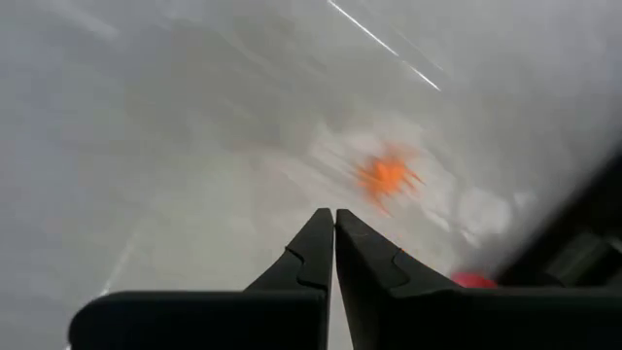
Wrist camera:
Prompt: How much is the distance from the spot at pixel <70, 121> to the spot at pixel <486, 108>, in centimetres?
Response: about 16.9 centimetres

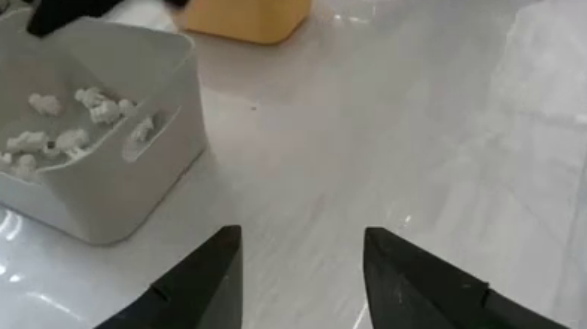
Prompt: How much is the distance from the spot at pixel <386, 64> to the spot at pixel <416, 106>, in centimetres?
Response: about 5.9 centimetres

